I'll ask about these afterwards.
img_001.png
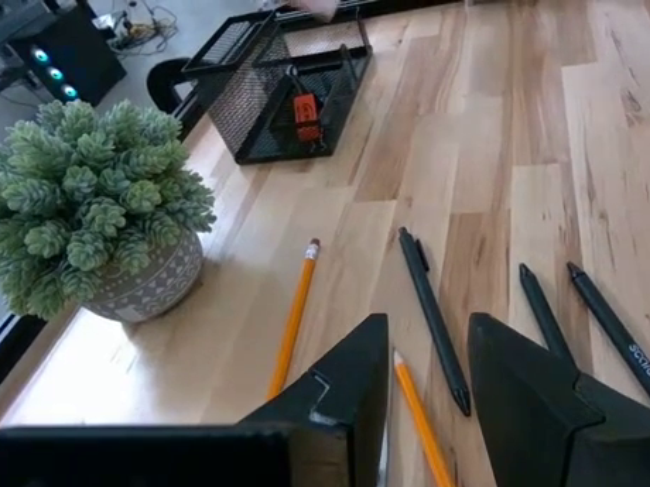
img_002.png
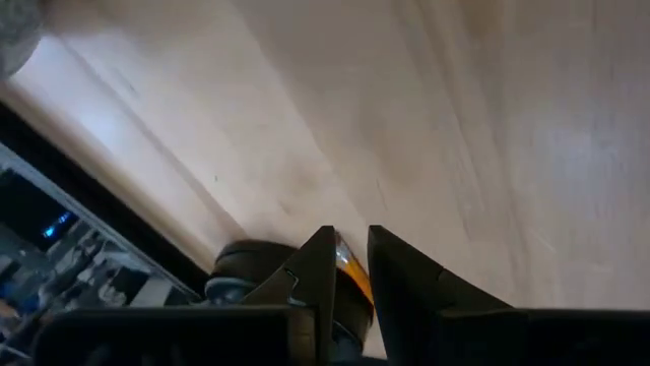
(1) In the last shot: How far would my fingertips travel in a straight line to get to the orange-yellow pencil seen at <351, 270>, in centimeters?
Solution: Approx. 9.2 cm.
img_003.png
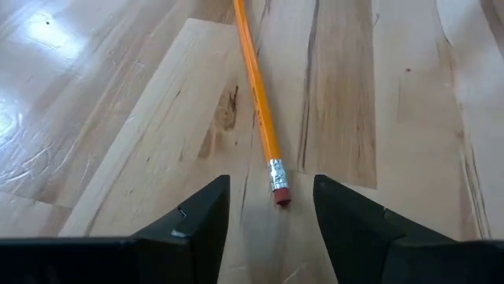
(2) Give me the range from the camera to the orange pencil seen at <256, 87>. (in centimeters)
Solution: Approx. 14.9 cm.
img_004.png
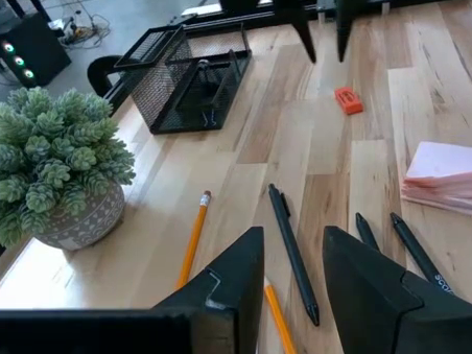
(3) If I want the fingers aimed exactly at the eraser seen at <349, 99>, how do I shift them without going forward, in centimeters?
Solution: Right: 8.6 cm / up: 1.3 cm.
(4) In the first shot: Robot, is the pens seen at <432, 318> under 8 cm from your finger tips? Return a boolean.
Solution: False
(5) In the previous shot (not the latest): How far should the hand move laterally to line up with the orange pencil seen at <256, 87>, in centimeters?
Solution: Left: 0.9 cm.
